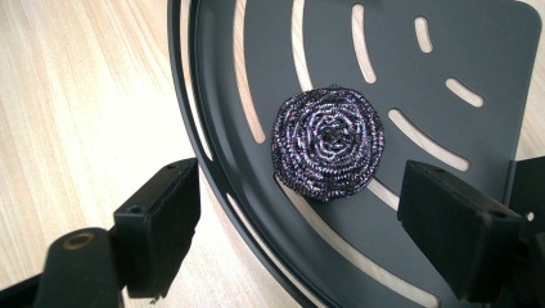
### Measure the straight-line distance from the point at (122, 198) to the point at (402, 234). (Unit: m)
0.177 meters or so.

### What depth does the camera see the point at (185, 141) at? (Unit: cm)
18.5 centimeters, roughly.

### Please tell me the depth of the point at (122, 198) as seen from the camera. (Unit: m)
Close to 0.184 meters.

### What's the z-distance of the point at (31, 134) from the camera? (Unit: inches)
About 7.8 inches.

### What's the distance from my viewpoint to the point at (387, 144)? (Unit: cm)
I'd say 17.2 centimeters.

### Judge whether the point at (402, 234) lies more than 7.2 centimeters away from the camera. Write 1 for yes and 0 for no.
1

